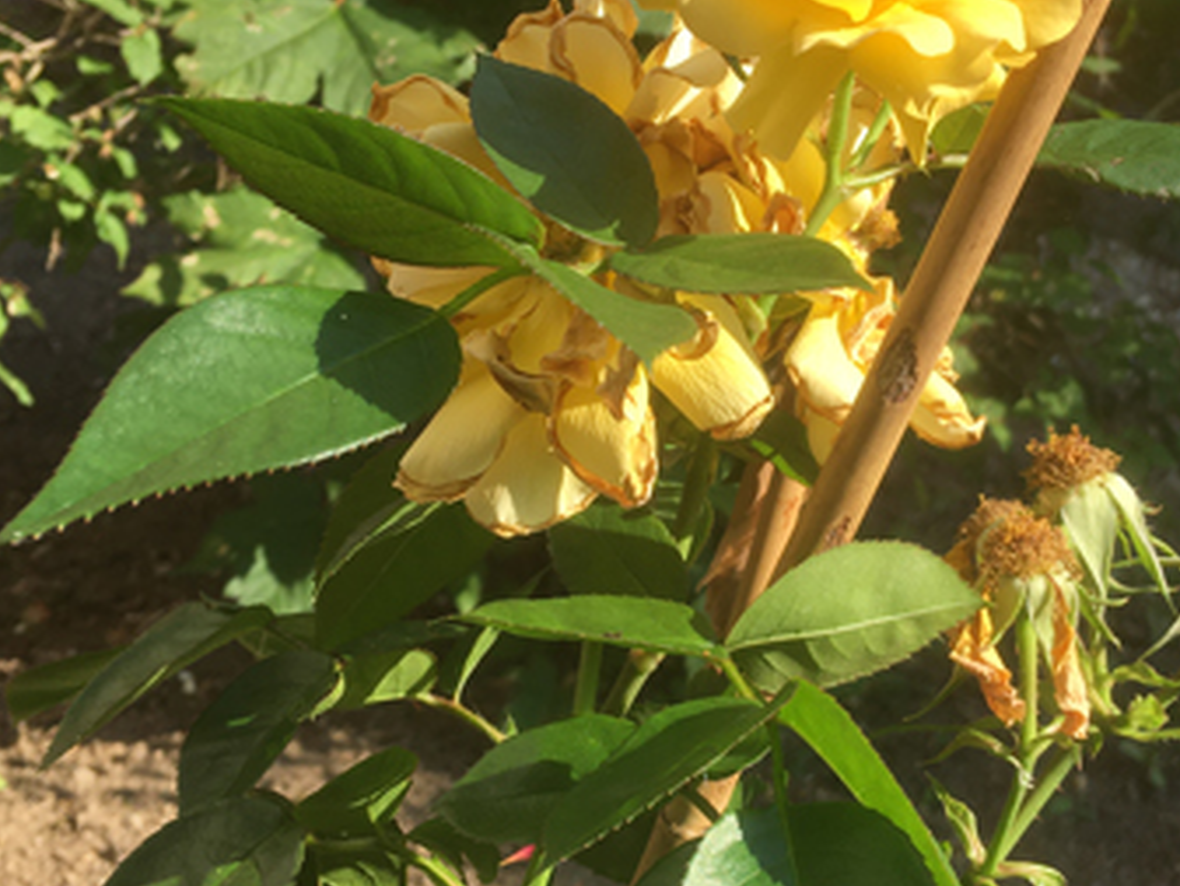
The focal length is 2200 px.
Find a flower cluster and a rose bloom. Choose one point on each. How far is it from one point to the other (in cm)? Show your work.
Flower cluster: pixel (765, 110), depth ≈ 35.8 cm
Rose bloom: pixel (547, 348), depth ≈ 36.3 cm
Difference in the image plane ≈ 5.2 cm
Depth difference = 36.3 − 35.8 = 0.5 cm
Distance = √(difference in the image plane² + depth difference²) = √(5.2² + 0.5²) = 5.2 cm
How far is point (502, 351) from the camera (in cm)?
36.6
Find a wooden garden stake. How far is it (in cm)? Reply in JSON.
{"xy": [796, 541], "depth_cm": 42.7}
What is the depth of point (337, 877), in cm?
52.3
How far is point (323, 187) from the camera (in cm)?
34.2
